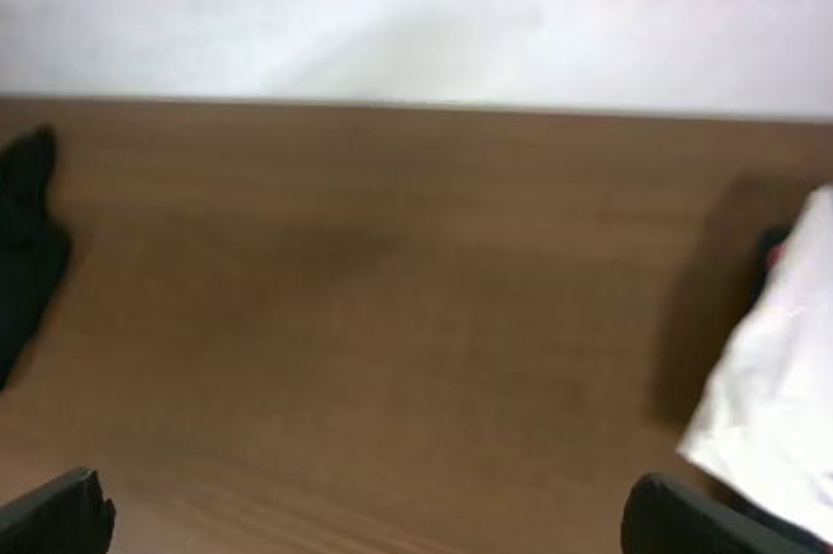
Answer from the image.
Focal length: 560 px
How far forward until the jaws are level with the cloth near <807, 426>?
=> 171 millimeters
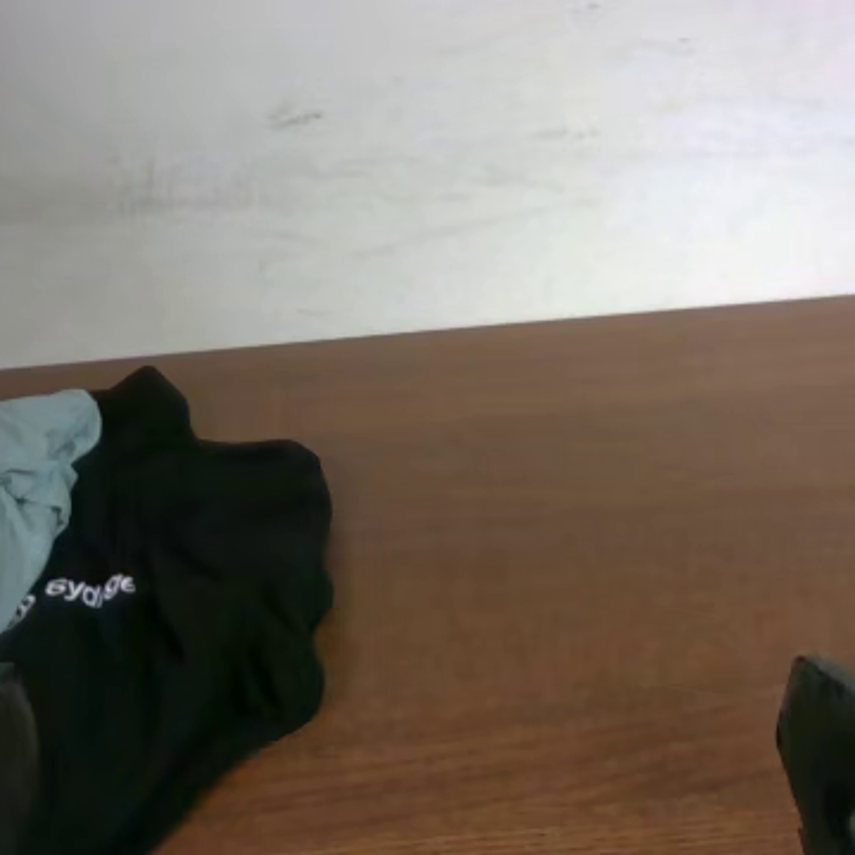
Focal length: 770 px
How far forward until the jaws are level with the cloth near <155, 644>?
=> 166 millimeters
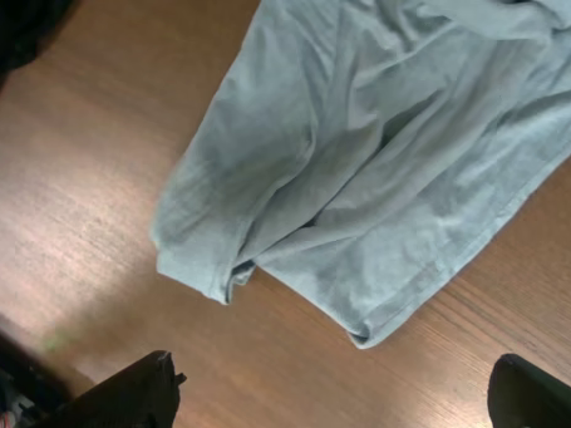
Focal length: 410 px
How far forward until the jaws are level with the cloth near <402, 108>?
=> 258 millimeters
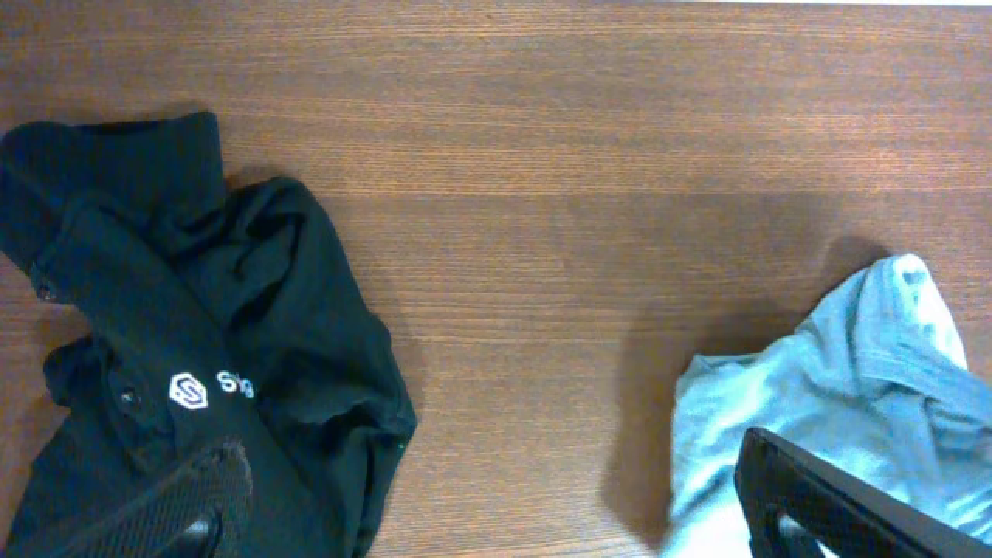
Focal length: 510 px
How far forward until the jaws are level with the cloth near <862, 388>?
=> 197 millimeters
